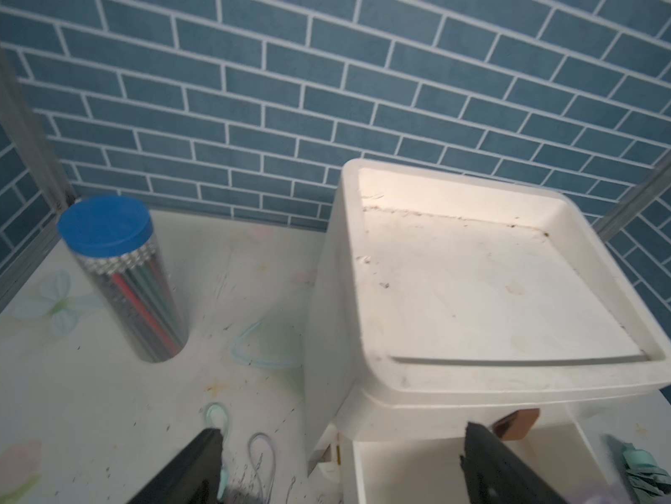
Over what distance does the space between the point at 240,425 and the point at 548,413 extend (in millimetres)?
328

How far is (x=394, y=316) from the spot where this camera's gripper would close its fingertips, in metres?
0.111

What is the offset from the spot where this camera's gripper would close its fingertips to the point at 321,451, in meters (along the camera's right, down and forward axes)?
(-0.017, 0.151, 0.209)

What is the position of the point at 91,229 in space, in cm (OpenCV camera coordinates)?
(-21.1, -1.8, 25.1)

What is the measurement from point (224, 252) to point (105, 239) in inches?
11.04

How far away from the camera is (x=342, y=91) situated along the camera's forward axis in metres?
0.474

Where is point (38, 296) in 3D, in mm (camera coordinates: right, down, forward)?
(-420, 59, 405)

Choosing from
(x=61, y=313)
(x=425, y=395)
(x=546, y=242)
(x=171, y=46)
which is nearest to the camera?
(x=425, y=395)

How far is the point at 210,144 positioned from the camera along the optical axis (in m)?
0.524

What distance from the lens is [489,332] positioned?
203 millimetres

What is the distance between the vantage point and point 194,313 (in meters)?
0.435

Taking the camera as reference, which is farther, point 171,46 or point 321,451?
point 171,46

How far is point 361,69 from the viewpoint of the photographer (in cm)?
45.4

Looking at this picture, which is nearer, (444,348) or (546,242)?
(444,348)

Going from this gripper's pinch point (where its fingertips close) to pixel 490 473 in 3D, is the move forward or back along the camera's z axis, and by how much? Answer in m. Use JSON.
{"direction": "back", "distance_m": 0.021}

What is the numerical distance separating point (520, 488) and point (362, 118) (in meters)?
0.516

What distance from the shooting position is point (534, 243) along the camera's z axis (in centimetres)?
29.4

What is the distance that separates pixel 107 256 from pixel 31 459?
0.232 metres

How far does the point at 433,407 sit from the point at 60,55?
2.081 feet

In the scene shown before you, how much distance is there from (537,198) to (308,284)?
360 mm

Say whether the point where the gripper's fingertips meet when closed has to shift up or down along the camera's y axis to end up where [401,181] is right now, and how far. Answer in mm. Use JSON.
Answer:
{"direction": "up", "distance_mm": 118}

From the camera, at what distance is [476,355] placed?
0.187 metres

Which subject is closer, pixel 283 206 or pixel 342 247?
pixel 342 247

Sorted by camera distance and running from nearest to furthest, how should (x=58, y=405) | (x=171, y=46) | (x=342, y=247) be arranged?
(x=342, y=247), (x=58, y=405), (x=171, y=46)

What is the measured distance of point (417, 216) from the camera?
0.913 ft

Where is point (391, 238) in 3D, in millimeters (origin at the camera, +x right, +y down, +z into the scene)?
(50, -10, 251)

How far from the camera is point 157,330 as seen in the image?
0.340 meters
